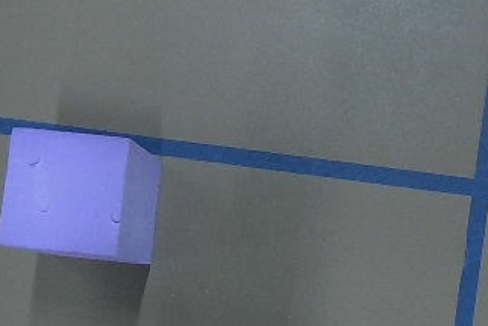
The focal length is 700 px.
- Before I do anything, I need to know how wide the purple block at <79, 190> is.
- Something like 3.1 in.
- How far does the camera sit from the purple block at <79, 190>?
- 13.7 in from the camera.
